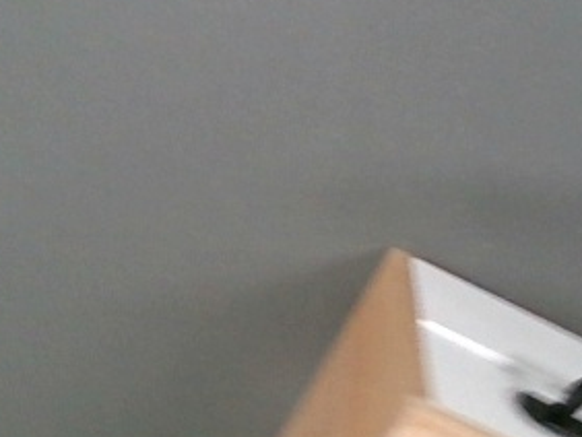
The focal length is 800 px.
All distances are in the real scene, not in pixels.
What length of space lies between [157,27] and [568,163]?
0.930 ft

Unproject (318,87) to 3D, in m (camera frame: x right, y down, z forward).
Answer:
(0.019, -0.086, 0.521)

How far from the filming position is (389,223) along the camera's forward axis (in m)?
0.55

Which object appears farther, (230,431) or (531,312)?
(230,431)

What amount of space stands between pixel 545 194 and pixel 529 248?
1.55 inches

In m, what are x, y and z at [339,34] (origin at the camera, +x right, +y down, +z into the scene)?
(0.032, -0.118, 0.510)

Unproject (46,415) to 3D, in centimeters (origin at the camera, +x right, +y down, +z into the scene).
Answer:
(-18.3, 14.8, 61.5)

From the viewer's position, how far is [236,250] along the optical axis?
561mm

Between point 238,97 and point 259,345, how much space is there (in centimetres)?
17.9

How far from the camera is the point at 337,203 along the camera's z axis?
0.54 m

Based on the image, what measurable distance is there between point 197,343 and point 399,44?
0.26 metres

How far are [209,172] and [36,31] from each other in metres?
0.14

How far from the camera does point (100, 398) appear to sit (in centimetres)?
60.6

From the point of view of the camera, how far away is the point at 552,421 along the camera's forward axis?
398mm

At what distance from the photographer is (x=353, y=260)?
1.823 ft

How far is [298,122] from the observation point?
20.86 inches

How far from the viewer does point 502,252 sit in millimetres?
544

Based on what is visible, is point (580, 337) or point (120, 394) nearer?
point (580, 337)

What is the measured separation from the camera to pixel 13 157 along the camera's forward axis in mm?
554

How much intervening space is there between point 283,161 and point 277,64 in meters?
0.07

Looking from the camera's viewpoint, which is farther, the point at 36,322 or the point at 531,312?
the point at 36,322

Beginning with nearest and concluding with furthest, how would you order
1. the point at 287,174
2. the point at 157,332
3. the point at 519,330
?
the point at 519,330, the point at 287,174, the point at 157,332

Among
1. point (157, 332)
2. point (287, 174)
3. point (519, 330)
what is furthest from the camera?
point (157, 332)
